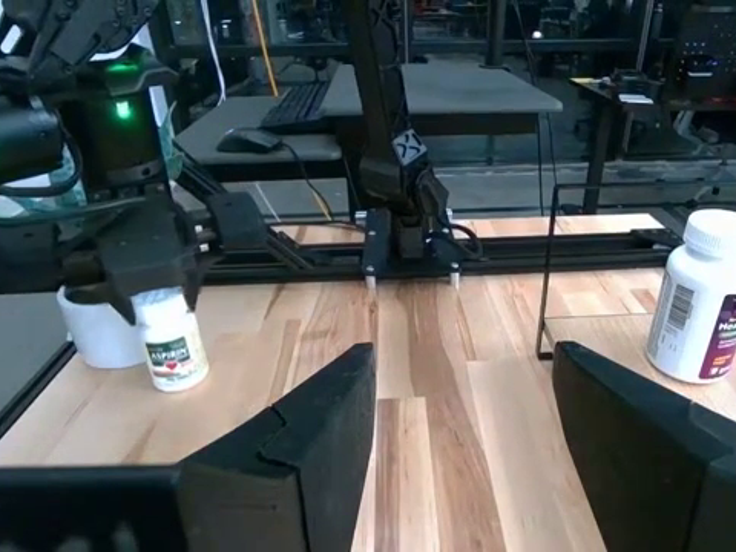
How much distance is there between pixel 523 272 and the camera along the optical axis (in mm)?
631

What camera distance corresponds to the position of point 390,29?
0.492m

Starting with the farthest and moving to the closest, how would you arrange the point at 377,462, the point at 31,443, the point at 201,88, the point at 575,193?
the point at 201,88 > the point at 575,193 > the point at 31,443 > the point at 377,462

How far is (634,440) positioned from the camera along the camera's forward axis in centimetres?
6.9

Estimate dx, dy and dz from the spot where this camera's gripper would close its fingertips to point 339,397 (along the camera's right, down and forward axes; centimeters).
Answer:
(-2.7, 0.0, -3.0)

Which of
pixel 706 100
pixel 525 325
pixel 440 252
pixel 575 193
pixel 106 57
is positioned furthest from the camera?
pixel 575 193

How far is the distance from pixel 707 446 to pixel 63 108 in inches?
14.28

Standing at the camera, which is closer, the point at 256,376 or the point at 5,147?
the point at 5,147

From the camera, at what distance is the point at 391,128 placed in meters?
0.542

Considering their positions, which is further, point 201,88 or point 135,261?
point 201,88

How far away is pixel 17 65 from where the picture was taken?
277mm

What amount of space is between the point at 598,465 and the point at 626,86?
261.8 centimetres

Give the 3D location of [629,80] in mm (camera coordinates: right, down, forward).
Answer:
(1257, -943, 2247)

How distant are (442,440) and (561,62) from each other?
3435mm

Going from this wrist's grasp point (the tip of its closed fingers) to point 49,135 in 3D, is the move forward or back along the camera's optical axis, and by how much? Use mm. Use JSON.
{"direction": "forward", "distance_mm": 187}

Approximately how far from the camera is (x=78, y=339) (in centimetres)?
50.6

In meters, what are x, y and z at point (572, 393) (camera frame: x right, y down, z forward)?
(0.039, 0.022, 0.089)

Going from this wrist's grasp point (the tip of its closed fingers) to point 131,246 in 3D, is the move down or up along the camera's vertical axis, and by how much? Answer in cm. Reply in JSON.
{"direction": "up", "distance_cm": 3.9}

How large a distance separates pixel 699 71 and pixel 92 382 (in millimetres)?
2294

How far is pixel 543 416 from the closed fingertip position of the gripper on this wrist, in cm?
35.4

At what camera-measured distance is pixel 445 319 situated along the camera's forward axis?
555 mm

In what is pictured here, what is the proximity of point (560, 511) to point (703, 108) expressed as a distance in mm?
2253

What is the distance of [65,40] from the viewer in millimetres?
286

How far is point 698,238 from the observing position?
33.6 cm

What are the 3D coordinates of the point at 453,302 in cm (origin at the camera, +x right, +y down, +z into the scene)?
(10.2, 3.2, 58.1)

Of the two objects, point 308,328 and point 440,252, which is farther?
point 440,252

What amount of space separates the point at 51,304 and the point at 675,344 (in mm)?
677
